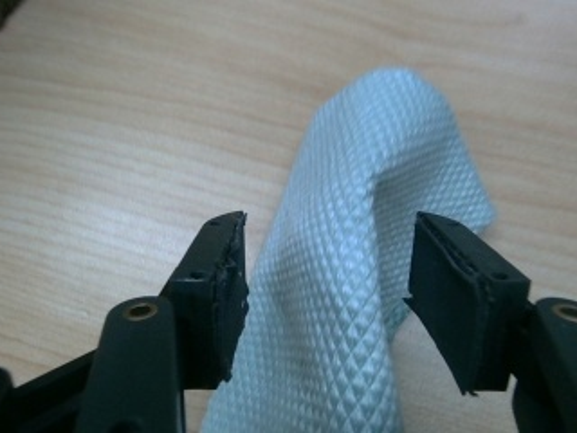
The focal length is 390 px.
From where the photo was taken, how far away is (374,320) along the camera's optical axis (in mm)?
80

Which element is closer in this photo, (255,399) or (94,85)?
(255,399)

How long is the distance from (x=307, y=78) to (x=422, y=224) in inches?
4.27

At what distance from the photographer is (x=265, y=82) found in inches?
6.94

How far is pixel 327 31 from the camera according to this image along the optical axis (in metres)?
0.19

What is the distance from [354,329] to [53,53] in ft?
0.63

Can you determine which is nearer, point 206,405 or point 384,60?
point 206,405

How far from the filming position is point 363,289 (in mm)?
82

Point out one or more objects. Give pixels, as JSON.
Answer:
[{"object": "cloth", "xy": [365, 181]}]

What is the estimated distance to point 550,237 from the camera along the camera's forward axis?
0.481 feet

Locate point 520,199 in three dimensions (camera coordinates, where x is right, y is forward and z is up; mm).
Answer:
(92, 153, 7)

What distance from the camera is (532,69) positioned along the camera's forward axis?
178 millimetres

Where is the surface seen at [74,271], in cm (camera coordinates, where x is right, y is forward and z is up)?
(-7.8, 14.4, -2.0)

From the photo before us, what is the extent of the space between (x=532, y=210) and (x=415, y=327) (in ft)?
0.23

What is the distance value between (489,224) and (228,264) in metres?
0.11

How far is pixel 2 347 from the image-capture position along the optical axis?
0.13 meters

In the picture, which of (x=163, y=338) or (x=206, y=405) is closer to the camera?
(x=163, y=338)

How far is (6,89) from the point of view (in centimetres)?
17.7
